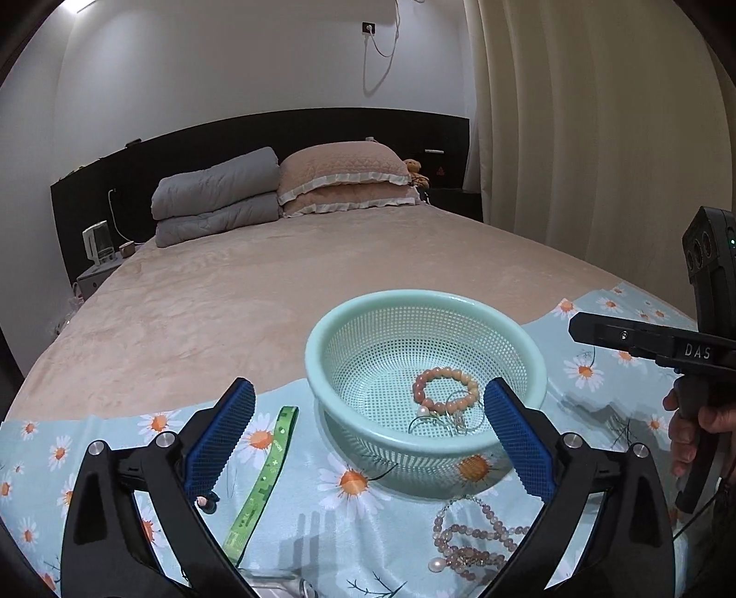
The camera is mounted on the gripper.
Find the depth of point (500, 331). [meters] 0.276 m.
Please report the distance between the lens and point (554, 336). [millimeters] 341 mm.
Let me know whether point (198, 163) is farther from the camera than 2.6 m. No.
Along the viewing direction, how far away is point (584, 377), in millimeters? 263 mm.
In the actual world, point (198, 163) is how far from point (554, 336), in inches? 68.5 in.
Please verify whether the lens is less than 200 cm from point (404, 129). Yes.
